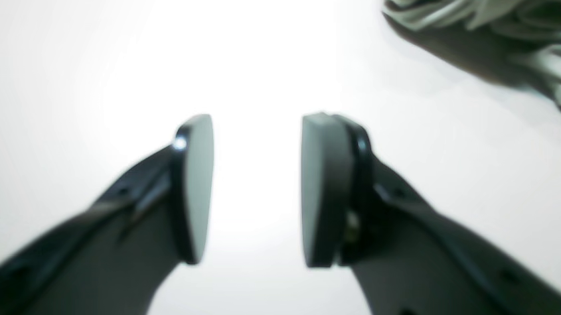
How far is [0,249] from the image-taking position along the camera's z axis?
0.766 ft

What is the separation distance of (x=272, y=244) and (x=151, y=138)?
0.416ft

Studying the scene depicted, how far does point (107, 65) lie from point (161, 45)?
5.1 centimetres

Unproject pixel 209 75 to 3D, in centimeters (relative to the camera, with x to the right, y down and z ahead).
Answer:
(-6.1, -7.1, 30.8)

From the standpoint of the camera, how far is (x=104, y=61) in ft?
1.05

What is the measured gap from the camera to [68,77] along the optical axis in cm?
31.0

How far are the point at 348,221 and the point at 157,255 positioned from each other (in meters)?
0.05

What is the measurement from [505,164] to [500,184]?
17mm

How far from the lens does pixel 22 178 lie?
26.0 centimetres

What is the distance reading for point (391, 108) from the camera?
0.28m

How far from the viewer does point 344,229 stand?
88 mm

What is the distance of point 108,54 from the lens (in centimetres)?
32.4

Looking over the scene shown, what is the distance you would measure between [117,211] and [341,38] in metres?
0.29

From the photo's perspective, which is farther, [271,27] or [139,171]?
[271,27]

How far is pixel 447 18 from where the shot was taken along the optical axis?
0.27 m

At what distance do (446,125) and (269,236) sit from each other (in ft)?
0.51

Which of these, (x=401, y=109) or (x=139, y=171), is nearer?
(x=139, y=171)

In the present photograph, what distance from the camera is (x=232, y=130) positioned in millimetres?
278

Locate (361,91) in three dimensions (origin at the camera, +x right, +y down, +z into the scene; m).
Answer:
(0.065, -0.053, 0.295)

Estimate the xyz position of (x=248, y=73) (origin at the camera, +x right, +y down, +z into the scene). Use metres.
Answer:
(-0.028, -0.072, 0.307)
